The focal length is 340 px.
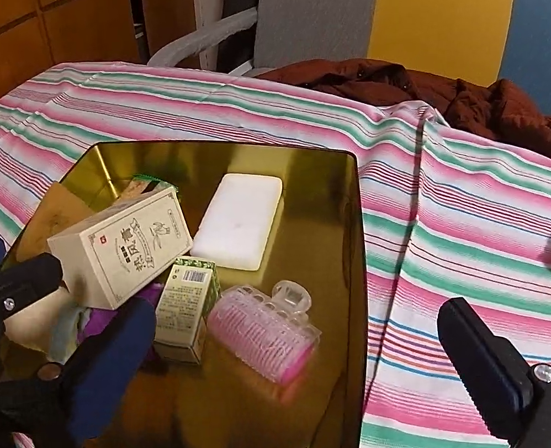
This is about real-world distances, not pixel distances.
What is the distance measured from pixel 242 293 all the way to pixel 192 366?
65 millimetres

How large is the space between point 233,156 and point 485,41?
2.625 ft

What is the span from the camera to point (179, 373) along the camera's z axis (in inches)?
8.42

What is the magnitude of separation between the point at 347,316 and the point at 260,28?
1.003 m

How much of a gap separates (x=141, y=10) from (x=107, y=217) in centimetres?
122.4

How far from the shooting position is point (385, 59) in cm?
83.4

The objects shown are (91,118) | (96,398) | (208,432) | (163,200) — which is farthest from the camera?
(91,118)

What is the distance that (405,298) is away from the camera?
0.243 m

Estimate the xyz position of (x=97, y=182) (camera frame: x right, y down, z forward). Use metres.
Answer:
(-0.195, -0.042, 0.334)

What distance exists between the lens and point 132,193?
0.310m

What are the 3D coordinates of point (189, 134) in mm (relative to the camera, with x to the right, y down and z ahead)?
(-111, -112, 412)

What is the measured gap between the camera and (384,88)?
24.27 inches

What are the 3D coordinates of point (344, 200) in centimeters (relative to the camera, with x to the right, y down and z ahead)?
(6.4, -2.2, 31.1)

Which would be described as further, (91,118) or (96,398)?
(91,118)

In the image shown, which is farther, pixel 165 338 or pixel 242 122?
pixel 242 122

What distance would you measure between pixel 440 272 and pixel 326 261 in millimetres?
99

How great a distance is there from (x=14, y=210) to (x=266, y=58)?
35.73 inches

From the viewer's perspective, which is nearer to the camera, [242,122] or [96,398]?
[96,398]

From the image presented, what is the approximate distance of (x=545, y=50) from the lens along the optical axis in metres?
0.595

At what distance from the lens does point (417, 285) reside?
0.251 m

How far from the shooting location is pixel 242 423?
0.190 metres

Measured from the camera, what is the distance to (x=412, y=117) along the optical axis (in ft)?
1.400

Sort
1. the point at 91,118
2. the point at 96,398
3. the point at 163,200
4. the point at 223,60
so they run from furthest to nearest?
the point at 223,60 > the point at 91,118 > the point at 163,200 > the point at 96,398
